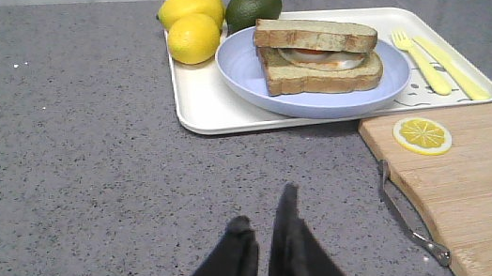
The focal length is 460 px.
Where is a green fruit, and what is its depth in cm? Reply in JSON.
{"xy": [255, 1], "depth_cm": 60.6}
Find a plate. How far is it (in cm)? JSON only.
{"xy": [237, 60], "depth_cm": 56.8}
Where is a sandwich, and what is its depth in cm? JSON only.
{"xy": [305, 55], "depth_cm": 52.1}
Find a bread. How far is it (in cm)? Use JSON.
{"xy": [284, 77], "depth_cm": 50.4}
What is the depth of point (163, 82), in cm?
54.7
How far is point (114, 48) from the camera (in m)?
0.602
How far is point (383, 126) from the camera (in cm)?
47.6
